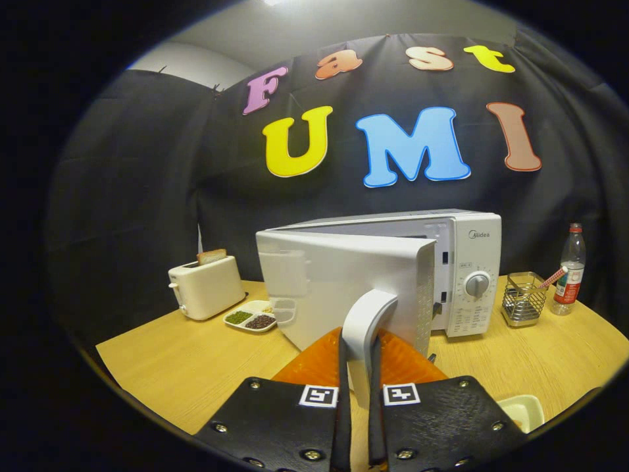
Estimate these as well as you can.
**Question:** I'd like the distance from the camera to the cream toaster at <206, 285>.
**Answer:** The camera is 53.4 cm from the cream toaster at <206, 285>.

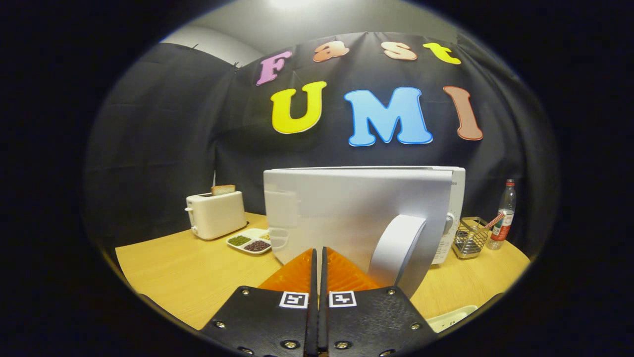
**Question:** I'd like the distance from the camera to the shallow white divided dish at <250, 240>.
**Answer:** The camera is 43.4 cm from the shallow white divided dish at <250, 240>.

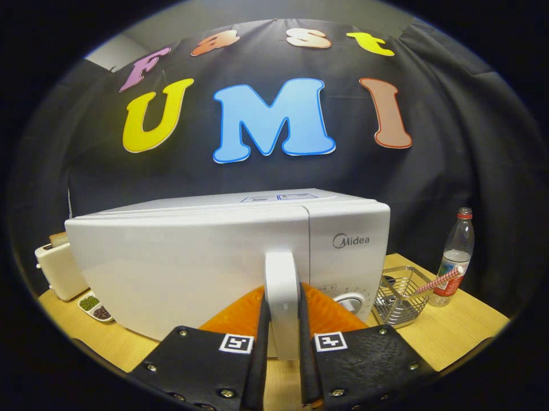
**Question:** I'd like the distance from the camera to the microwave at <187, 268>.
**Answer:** The camera is 12.7 cm from the microwave at <187, 268>.

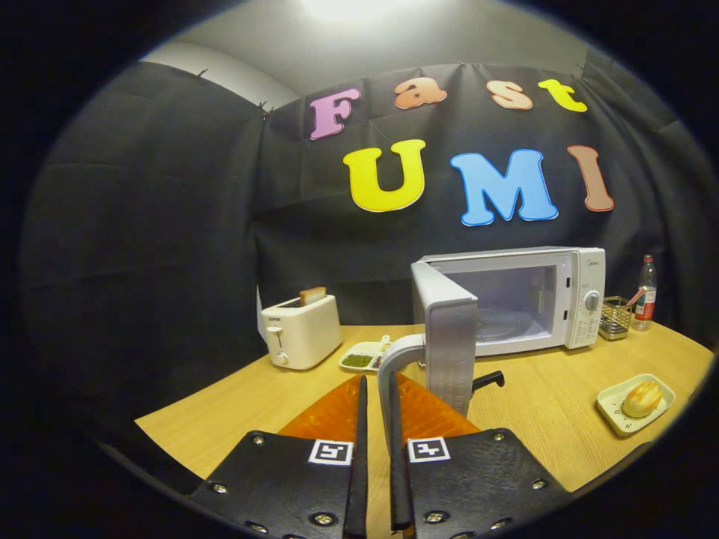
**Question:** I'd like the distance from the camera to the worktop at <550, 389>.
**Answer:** The camera is 26.1 cm from the worktop at <550, 389>.

